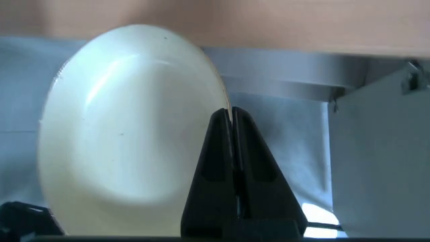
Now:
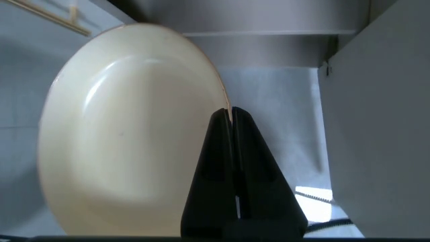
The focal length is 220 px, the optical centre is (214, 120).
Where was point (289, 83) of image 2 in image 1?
[303, 110]
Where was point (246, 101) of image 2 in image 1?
[263, 122]
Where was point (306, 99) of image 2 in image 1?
[317, 126]
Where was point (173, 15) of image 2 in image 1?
[214, 56]
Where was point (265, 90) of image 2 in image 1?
[280, 114]
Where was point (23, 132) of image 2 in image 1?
hidden
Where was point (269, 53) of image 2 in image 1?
[287, 85]
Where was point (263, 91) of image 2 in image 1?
[278, 115]
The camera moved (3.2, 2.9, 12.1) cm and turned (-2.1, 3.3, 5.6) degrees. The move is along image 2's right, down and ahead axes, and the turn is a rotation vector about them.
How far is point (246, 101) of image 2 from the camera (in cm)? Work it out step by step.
In image 1: (263, 122)
Lens distortion: small
With the camera's turn undone = (263, 122) rotated by (2.1, -3.3, -5.6) degrees = (249, 110)
Parallax in y = 110 − 101 = 9 px, too small to triangulate
Depth by eye ≈ 86.9 cm
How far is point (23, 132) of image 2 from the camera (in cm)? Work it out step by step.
In image 1: hidden, so can't triangulate
Depth by eye ≈ 63.1 cm
